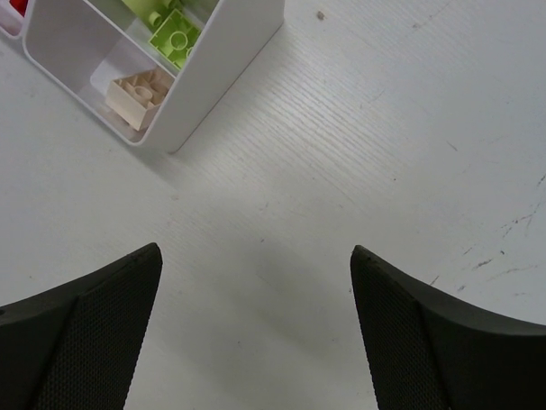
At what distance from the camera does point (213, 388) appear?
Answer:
29.3 cm
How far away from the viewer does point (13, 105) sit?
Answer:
28.3 cm
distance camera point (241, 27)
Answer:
20.9 cm
